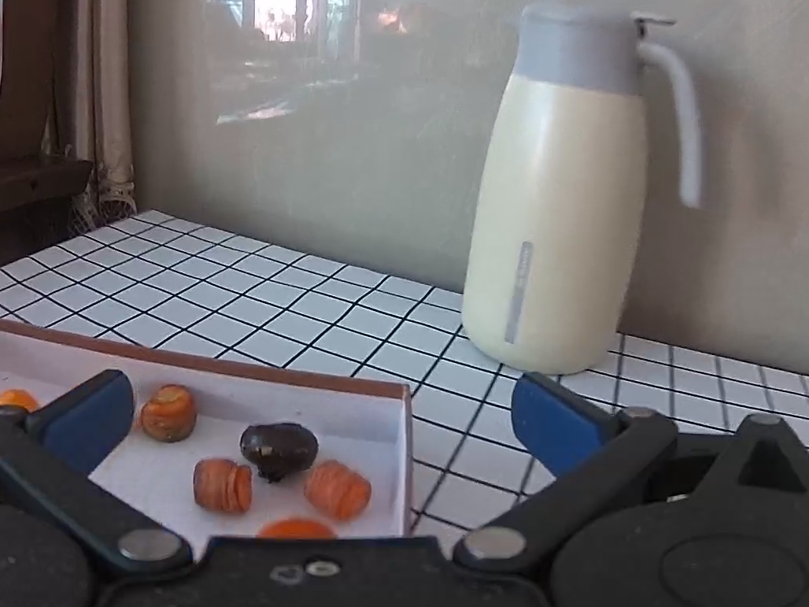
Query: In the picture, if the dark round fruit at <278, 445> slid a little to the left, would the sideways gap between the dark round fruit at <278, 445> and the grey lid widen?
A: yes
B: no
Result: A: yes
Query: Explaining to a person looking back at the camera: is the grey lid on their left or right relative to the dark round fruit at <278, 445>?
A: left
B: right
Result: A: left
